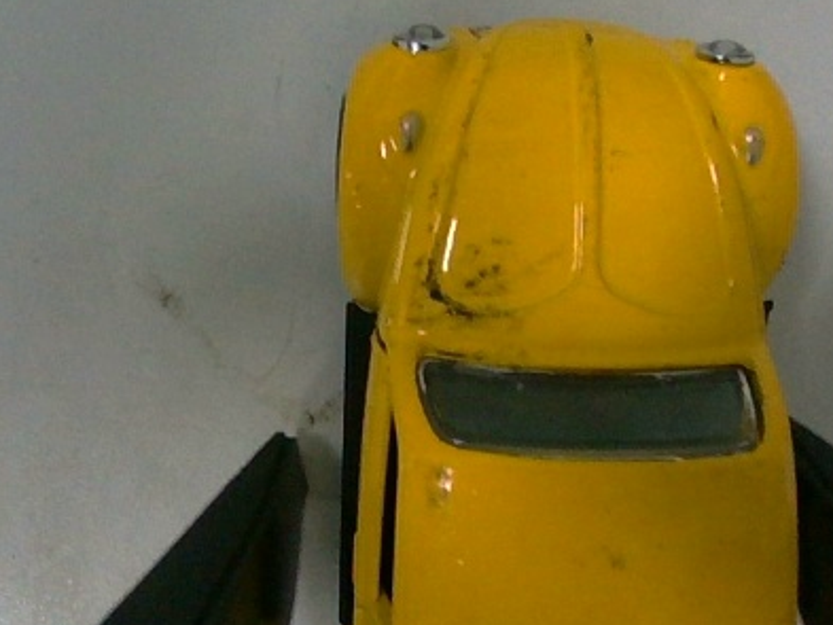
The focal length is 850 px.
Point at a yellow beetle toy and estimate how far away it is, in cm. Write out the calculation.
Location: (573, 397)
Opposite edges: (364, 387), (778, 388)
Size in pixels = sqrt((778 - 364)**2 + (388 - 387)**2) = 414 px
Real size ~ 3.9 cm
Depth = focal length * real size / size in pixels = 850 * 3.9 / 414 = 8.0 cm
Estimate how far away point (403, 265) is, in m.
0.078
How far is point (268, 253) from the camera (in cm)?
10.5
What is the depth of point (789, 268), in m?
0.111
